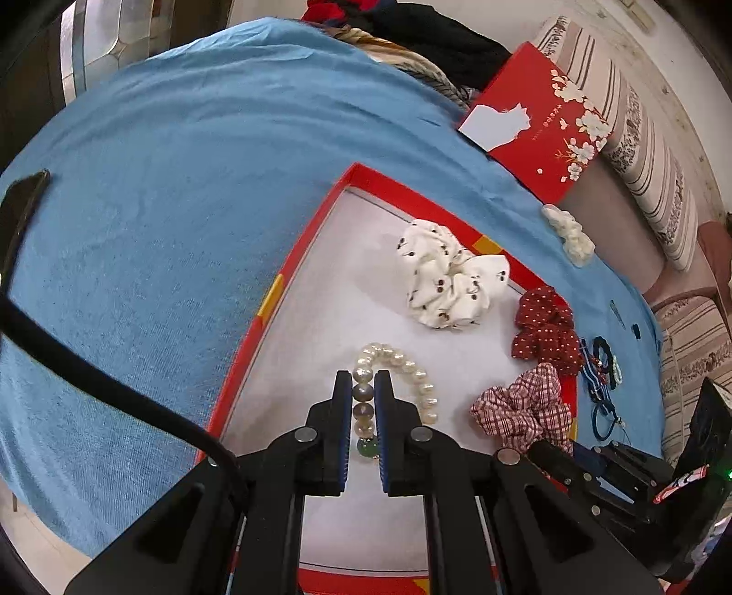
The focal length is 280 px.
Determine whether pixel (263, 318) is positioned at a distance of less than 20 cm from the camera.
yes
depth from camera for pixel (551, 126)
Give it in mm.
Depth: 325 mm.
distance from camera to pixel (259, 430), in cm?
The depth is 12.1 cm.
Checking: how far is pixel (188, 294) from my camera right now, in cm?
Approximately 13.5 cm.
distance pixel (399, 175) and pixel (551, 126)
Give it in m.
Somewhere around 0.346 m.
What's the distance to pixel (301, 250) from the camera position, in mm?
Looks like 158 mm.
